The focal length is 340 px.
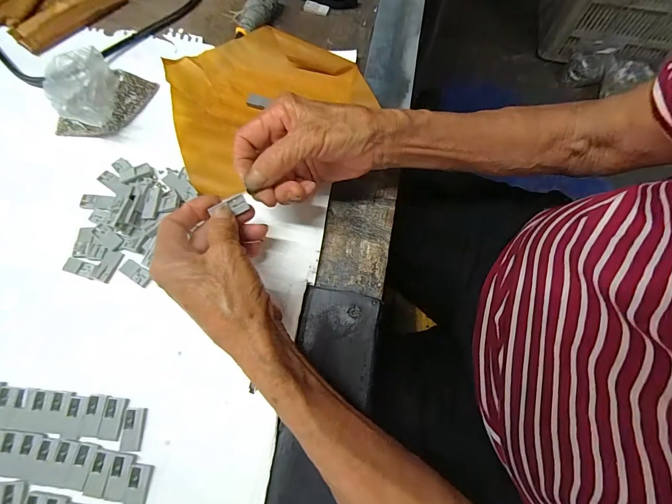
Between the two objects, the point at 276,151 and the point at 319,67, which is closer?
the point at 276,151

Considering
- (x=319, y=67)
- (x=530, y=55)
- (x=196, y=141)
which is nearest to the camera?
(x=196, y=141)

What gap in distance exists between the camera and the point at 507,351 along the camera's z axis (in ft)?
0.932

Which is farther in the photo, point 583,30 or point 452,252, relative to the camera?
point 583,30

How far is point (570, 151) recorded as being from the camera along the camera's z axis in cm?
30.2

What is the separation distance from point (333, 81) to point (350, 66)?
0.024 m

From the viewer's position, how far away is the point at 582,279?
238 mm

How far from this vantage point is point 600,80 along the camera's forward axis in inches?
48.49

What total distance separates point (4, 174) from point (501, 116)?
473 mm

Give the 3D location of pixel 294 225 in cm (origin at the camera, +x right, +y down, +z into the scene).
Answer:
(-3.6, -2.3, 29.7)

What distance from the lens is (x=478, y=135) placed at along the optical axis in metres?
0.278

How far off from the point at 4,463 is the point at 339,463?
237mm

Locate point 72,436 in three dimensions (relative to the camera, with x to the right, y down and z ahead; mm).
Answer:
(-186, 130, 241)

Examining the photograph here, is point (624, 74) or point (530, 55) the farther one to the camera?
point (530, 55)

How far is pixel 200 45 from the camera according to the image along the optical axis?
39.0 cm

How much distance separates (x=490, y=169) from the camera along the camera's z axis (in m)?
0.308

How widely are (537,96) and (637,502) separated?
1.442 m

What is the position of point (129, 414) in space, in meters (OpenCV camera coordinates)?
(-0.149, 0.117, 0.246)

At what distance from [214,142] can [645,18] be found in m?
1.571

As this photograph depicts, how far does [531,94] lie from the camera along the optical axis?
1.281m

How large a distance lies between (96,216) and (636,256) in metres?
0.417

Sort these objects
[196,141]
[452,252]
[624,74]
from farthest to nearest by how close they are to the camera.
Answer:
1. [624,74]
2. [452,252]
3. [196,141]

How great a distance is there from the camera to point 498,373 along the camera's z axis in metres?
0.288
